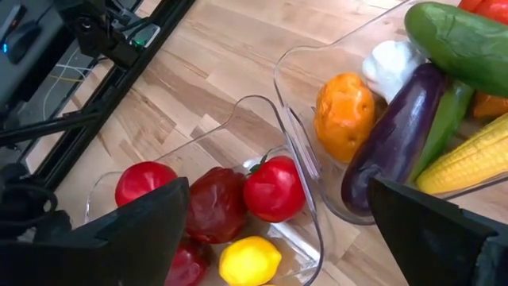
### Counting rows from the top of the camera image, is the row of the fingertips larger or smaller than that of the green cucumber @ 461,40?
larger

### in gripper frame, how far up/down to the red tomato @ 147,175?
down: 7.1 centimeters

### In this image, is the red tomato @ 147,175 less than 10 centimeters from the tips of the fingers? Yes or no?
no

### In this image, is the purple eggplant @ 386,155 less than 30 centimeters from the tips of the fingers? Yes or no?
yes

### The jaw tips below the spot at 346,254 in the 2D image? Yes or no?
no

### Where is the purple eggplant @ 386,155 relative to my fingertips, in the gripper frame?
right: 8.9 centimeters / down: 2.2 centimeters / forward: 8.8 centimeters

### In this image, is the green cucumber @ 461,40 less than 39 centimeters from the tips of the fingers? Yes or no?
yes

